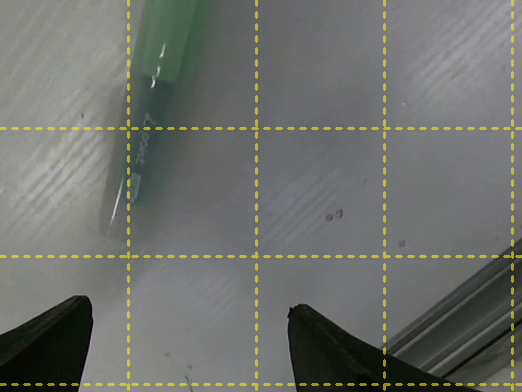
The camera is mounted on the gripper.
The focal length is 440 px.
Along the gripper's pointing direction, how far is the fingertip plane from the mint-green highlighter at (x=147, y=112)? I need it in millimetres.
78 millimeters
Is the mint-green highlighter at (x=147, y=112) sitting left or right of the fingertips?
left
